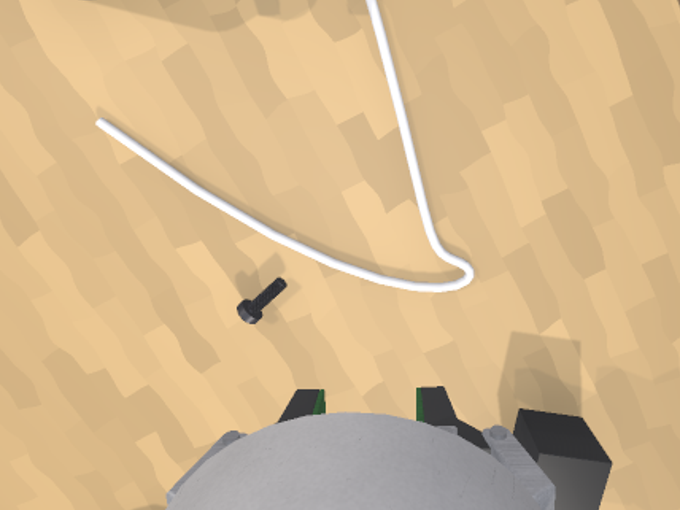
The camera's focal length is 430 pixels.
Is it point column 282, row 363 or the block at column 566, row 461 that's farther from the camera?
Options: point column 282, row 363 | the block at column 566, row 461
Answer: point column 282, row 363
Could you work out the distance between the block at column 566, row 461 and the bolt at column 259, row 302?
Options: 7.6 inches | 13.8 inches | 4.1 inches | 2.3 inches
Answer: 7.6 inches
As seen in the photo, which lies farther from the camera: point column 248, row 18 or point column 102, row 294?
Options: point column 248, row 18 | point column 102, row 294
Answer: point column 102, row 294
